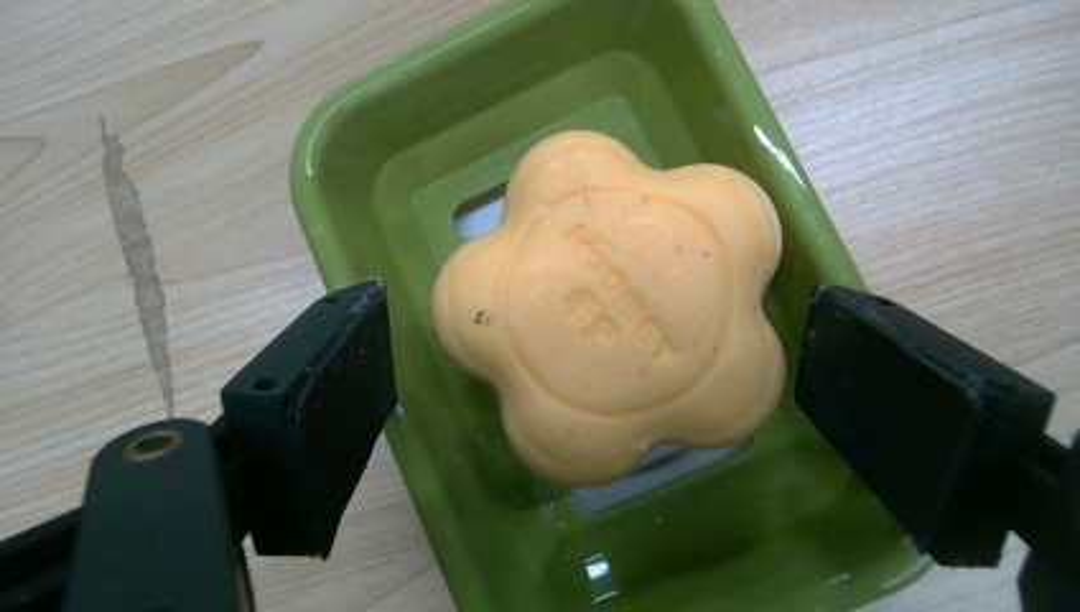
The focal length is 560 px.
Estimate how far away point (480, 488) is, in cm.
11.8
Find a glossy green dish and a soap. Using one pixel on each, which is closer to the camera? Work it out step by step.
Glossy green dish: pixel (767, 534), depth ≈ 11.6 cm
Soap: pixel (597, 314), depth ≈ 9.4 cm
Comparison: 9.4 < 11.6
Closer to the camera: soap
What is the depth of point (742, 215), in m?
0.091
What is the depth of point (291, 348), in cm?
7.2
